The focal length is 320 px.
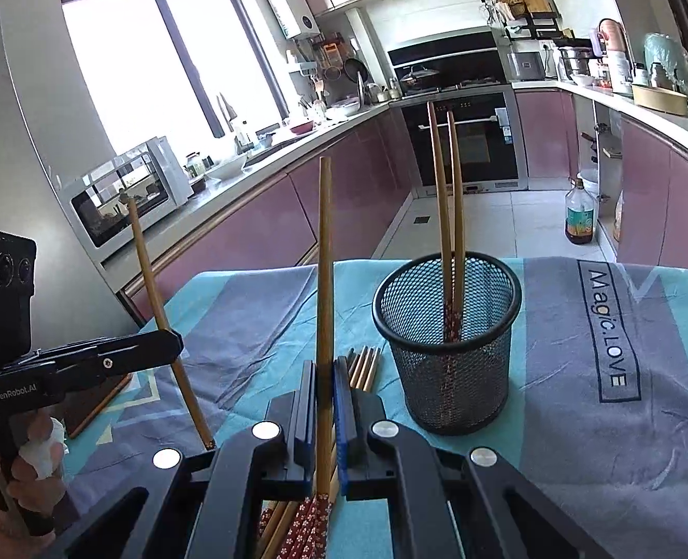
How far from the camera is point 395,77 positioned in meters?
2.25

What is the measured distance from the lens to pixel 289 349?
1.067ft

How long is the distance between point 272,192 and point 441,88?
1667 mm

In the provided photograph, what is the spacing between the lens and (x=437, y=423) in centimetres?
19.4

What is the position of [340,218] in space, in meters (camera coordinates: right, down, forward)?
(-0.014, -0.281, 1.460)

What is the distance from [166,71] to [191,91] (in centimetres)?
20.7

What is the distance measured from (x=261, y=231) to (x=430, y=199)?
1708mm

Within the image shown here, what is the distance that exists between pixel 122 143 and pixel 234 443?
1.59 meters

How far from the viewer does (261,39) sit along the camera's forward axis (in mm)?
1821

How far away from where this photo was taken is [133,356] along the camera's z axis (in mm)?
128

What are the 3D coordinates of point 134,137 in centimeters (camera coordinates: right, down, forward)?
(-98.6, -69.9, 117.5)

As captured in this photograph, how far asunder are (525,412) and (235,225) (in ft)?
2.86

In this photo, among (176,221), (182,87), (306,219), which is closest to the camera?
(176,221)

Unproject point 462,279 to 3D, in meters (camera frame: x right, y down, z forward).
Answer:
(0.077, 0.000, 0.196)

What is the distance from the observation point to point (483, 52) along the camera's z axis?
1.79 metres

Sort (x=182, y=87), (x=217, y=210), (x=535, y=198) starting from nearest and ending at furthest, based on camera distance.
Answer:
(x=217, y=210) → (x=182, y=87) → (x=535, y=198)

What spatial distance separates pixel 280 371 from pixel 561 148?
2305mm

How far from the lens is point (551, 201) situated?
1775mm

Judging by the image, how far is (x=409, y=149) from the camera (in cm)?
219.5

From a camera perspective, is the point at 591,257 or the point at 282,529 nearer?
the point at 282,529

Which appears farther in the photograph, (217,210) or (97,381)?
(217,210)

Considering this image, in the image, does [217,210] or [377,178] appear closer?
[217,210]

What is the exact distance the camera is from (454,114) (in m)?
1.90
